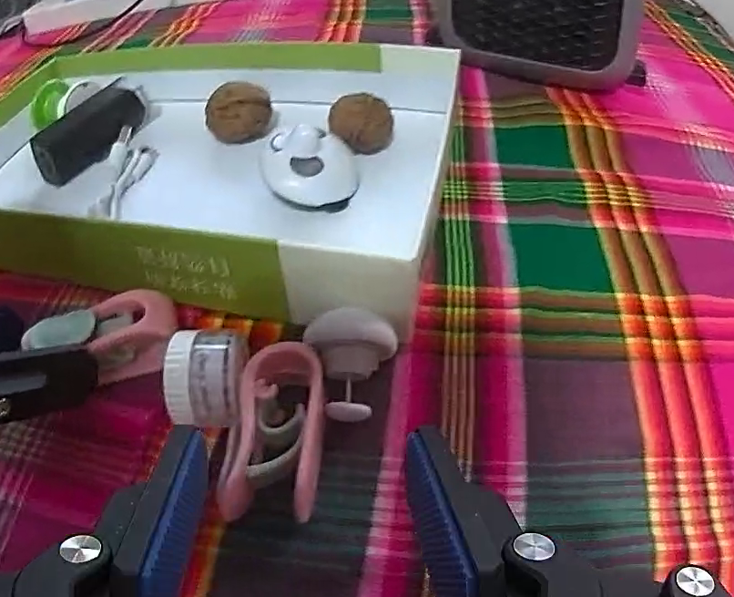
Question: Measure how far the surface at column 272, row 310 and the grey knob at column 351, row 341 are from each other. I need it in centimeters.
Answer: Best guess: 3.5 centimeters.

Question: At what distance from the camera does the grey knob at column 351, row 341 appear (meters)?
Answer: I'd say 0.149 meters.

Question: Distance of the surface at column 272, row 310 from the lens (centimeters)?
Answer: About 17.2 centimeters.

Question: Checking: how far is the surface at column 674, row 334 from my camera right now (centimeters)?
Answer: 17.0 centimeters.

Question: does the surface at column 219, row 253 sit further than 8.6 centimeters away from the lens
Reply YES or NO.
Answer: YES.

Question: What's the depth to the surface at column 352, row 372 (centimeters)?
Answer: 15.1 centimeters, roughly.

